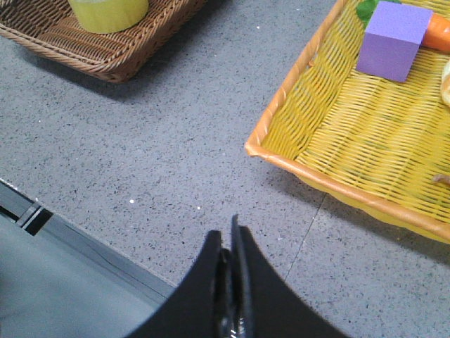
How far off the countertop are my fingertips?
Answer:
~21.1 cm
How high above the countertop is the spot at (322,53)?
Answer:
~5.0 cm
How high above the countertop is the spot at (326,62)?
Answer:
~4.1 cm
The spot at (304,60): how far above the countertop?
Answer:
~6.2 cm
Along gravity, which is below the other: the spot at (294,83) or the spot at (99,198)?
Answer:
the spot at (99,198)
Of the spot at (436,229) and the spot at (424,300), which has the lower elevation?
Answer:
the spot at (424,300)
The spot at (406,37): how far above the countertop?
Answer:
~7.0 cm
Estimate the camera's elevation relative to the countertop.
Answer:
~32.5 cm
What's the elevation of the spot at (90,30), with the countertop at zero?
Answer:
~1.8 cm
